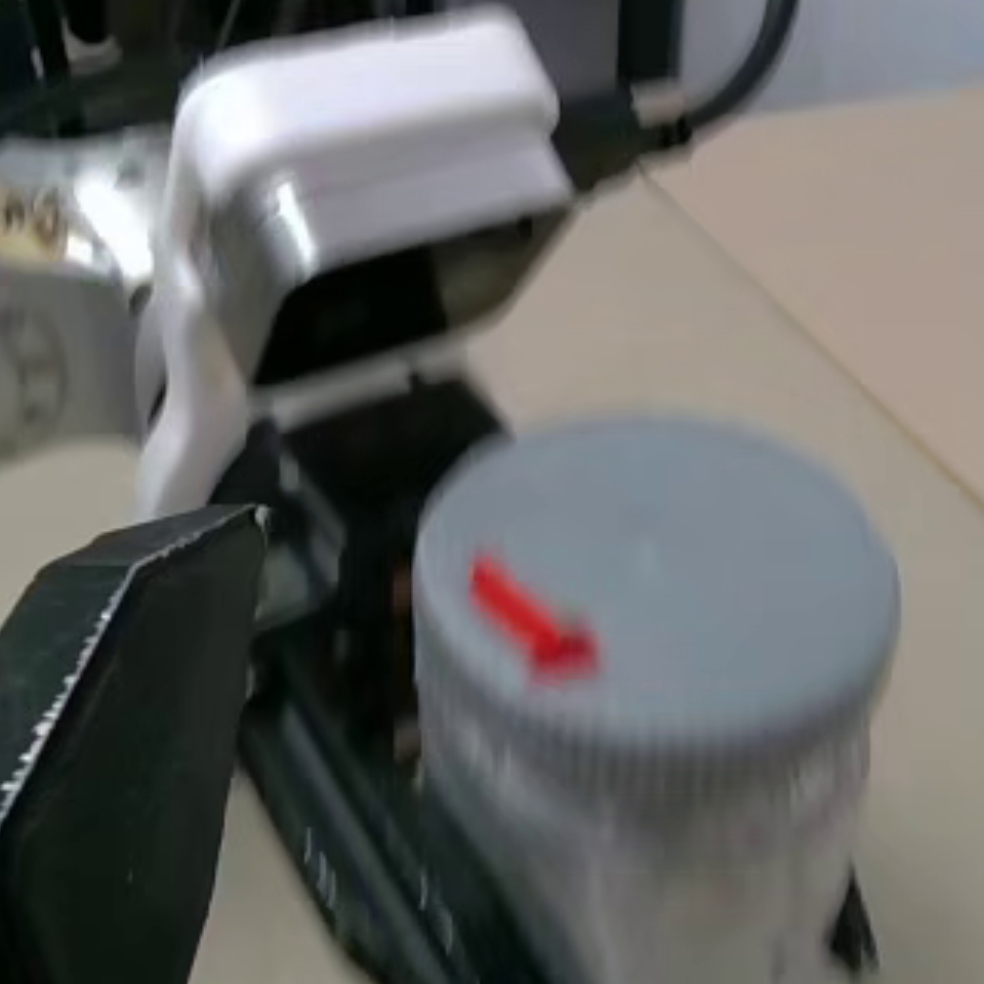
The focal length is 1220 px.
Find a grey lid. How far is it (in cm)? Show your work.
Location: (733, 585)
Edge pixels: (416, 601), (896, 601)
Apparent size = 896 - 416 = 480 px
Actual size ≈ 4.6 cm
Depth = focal length · actual size / apparent size = 1220 · 4.6 / 480 = 11.7 cm
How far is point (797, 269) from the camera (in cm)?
54.4
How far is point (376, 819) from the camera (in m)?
0.151
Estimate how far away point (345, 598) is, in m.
0.172
